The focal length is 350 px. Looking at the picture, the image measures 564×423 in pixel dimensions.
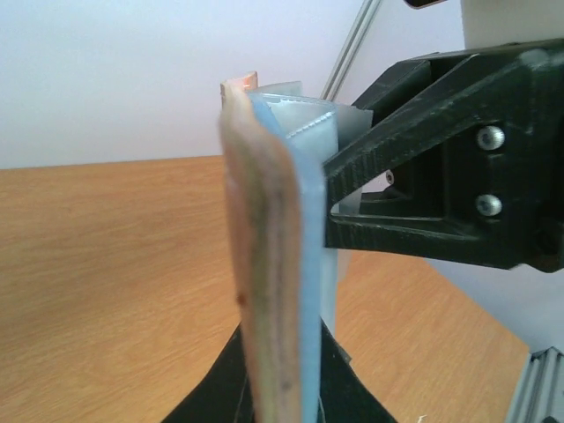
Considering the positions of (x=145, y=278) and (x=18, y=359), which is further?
(x=145, y=278)

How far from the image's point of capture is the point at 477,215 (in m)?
0.11

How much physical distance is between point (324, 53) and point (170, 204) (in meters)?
0.52

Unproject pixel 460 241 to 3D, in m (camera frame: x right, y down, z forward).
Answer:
(0.058, 0.011, 0.109)

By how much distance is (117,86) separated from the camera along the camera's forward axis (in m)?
0.55

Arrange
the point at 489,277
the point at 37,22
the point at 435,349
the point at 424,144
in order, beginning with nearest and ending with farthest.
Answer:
1. the point at 424,144
2. the point at 37,22
3. the point at 435,349
4. the point at 489,277

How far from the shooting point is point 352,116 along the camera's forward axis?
0.12m

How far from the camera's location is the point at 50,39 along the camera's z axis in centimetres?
45.2

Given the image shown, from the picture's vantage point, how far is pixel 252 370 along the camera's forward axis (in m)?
0.07

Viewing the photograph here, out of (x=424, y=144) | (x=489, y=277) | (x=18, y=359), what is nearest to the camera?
(x=424, y=144)

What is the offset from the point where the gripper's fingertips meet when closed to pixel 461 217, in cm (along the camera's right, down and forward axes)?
(6.0, -3.1, 2.0)

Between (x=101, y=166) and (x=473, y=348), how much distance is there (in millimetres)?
720

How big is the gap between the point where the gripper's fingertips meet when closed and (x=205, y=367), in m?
0.34

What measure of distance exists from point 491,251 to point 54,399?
374mm

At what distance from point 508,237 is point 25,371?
40.1 centimetres

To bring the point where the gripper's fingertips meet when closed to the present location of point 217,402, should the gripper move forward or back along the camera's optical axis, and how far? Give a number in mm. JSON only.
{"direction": "back", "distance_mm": 41}

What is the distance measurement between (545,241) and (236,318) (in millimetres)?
400

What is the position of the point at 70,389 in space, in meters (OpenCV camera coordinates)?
(-0.196, 0.170, 0.321)

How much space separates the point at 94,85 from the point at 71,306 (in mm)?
335

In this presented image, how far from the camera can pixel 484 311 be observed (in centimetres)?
69.8

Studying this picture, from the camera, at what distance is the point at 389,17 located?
0.79 meters

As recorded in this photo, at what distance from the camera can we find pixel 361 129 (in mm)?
120

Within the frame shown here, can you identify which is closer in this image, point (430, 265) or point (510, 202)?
point (510, 202)

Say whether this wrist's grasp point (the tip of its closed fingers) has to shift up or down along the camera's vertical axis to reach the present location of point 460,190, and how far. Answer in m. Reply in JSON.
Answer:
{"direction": "up", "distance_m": 0.040}

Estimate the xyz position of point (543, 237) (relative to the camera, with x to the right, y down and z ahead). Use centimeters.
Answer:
(8.2, 0.9, 10.6)

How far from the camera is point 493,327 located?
664 mm

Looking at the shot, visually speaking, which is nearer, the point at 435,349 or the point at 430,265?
the point at 435,349
